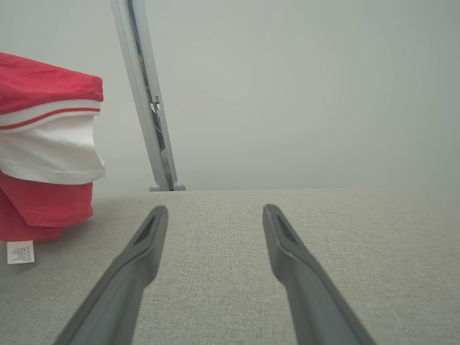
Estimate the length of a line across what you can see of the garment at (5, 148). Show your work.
Physical size: about 19.8 cm
Endpoints: (5, 53), (5, 241)
Size in pixels = 241 - 53 = 188 px
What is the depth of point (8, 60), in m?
0.224
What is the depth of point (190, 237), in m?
0.301
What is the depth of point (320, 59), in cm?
54.1
